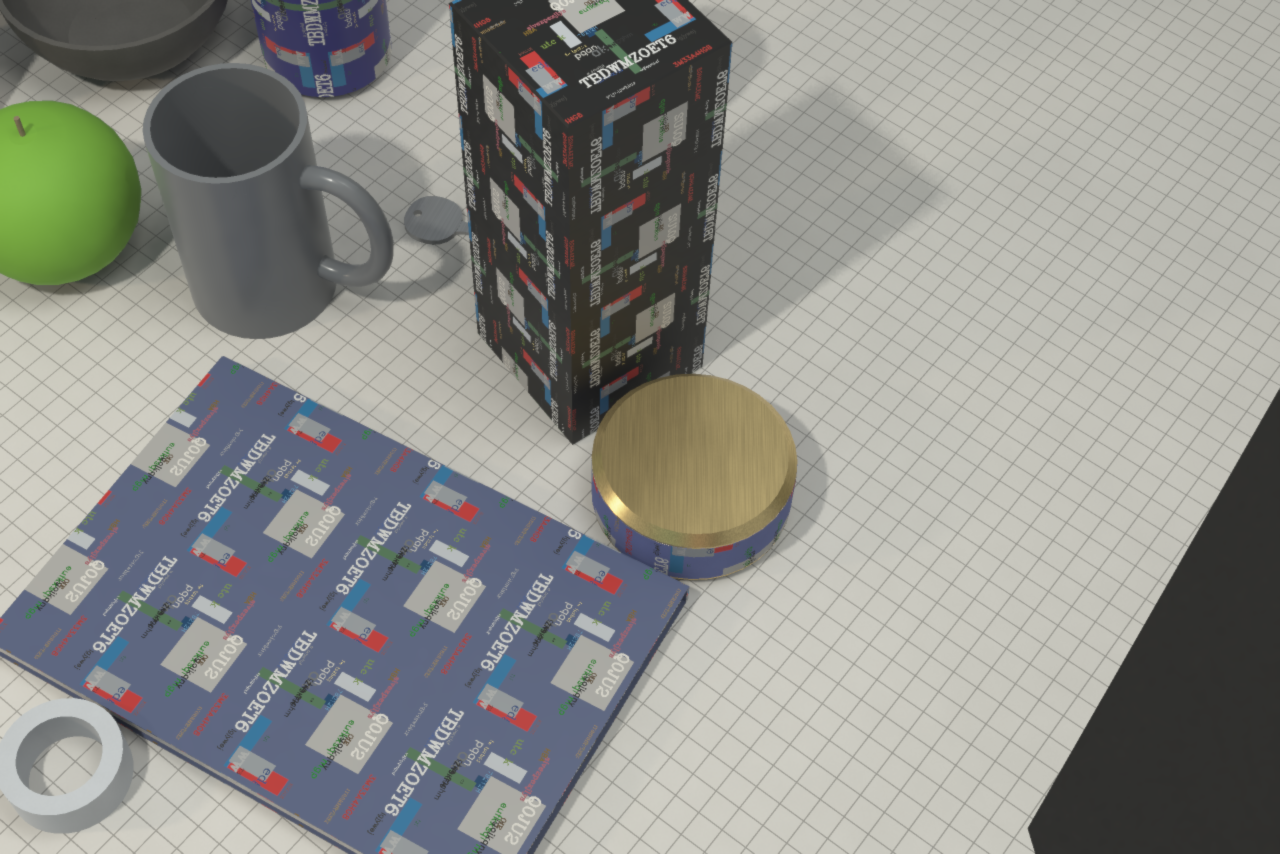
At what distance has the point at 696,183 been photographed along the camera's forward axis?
0.681 meters

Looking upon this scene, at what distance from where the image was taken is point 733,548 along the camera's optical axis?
0.715 meters

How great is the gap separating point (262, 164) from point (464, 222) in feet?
0.321

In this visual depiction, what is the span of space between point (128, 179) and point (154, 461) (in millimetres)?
131

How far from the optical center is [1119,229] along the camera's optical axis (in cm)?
84.6

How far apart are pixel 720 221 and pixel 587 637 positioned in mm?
234

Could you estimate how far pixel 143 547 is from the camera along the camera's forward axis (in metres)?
0.724

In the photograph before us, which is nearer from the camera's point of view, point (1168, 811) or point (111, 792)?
point (1168, 811)

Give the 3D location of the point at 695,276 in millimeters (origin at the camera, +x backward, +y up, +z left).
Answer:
(-732, 62, -23)

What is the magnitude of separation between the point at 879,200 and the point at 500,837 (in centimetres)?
36.5

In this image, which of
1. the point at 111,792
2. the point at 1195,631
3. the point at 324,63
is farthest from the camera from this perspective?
the point at 324,63

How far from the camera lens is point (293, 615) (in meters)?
0.709

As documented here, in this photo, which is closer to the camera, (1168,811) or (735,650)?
(1168,811)

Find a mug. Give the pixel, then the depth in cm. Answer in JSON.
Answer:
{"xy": [259, 216], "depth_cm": 73.2}

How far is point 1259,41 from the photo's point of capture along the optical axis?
36.12 inches

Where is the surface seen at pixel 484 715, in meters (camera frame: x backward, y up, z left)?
(-0.687, -0.112, 0.060)

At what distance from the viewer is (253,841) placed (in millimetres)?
670

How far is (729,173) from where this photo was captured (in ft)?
2.818

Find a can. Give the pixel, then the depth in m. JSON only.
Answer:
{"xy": [693, 475], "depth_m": 0.723}
